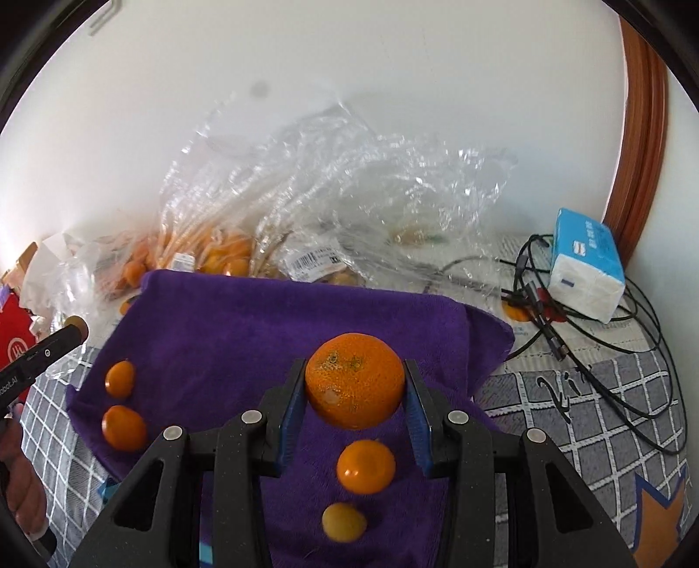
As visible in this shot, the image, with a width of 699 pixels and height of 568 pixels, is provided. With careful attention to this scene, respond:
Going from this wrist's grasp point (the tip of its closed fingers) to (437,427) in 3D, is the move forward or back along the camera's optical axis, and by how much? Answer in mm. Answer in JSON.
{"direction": "back", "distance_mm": 58}

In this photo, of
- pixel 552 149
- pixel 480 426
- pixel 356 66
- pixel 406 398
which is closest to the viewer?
pixel 480 426

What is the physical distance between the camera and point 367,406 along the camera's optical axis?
92 millimetres

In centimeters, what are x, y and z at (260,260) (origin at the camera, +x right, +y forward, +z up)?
(-9.7, 26.3, 3.8)

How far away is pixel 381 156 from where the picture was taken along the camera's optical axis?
0.729 feet

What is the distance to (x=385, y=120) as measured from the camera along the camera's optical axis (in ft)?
0.837

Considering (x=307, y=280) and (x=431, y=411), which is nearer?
(x=431, y=411)

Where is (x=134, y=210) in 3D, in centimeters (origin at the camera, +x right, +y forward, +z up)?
(-39.6, 34.4, 15.6)

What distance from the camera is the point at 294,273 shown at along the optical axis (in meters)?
0.247

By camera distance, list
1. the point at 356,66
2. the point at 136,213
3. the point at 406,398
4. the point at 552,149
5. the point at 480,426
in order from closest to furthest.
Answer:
the point at 480,426 → the point at 406,398 → the point at 356,66 → the point at 552,149 → the point at 136,213

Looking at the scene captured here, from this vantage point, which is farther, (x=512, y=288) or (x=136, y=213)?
(x=136, y=213)

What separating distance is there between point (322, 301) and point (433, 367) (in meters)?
0.104

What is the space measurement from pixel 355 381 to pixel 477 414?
0.084 meters

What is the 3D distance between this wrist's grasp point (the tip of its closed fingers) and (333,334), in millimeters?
94

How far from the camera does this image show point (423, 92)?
0.229 m

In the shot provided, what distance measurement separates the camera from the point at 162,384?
19.4 cm

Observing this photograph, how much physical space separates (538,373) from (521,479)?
0.161 m

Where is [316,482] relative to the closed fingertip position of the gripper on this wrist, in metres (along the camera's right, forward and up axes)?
(-0.026, 0.012, -0.081)

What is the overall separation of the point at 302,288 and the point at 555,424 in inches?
9.19

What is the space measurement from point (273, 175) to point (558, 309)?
1.119 feet

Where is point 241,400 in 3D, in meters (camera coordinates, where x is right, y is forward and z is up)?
(-0.088, 0.185, -0.079)

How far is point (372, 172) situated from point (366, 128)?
63 millimetres

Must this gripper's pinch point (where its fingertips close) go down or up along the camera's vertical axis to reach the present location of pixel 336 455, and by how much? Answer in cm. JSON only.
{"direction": "down", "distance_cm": 6.6}

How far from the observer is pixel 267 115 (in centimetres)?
25.4

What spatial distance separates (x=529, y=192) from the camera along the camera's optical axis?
290 millimetres

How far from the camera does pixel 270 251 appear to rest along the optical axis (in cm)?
26.3

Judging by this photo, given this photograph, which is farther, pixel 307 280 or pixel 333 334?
pixel 307 280
